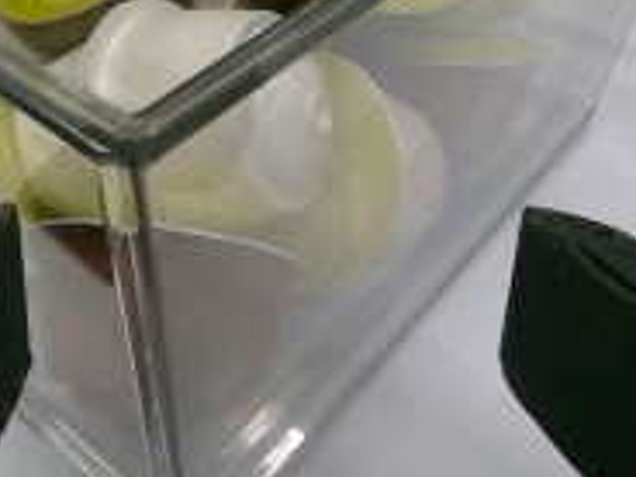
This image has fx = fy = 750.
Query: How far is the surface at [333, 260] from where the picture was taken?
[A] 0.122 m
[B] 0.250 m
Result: A
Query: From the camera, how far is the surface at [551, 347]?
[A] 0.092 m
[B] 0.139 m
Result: A
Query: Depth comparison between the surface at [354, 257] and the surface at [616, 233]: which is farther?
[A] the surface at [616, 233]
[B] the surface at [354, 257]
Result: B
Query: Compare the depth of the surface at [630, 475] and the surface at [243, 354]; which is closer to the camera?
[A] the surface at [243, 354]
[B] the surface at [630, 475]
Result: B
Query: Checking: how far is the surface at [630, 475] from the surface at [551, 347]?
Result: 0.017 m
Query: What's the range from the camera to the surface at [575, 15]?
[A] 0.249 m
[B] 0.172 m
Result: B
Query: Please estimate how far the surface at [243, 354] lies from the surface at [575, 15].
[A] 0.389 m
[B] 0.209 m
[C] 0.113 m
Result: C
